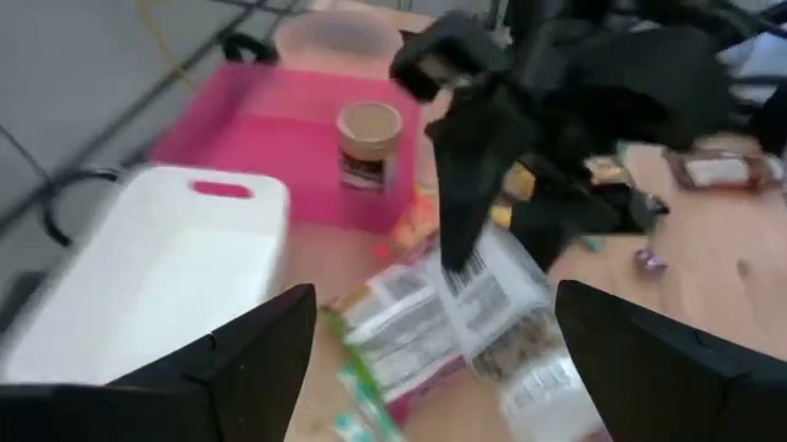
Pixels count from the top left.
Expressed in the hand's own frame, the displacement to the jar seen at <368, 144> is 0.036 m left, 0.002 m up and 0.256 m forward.
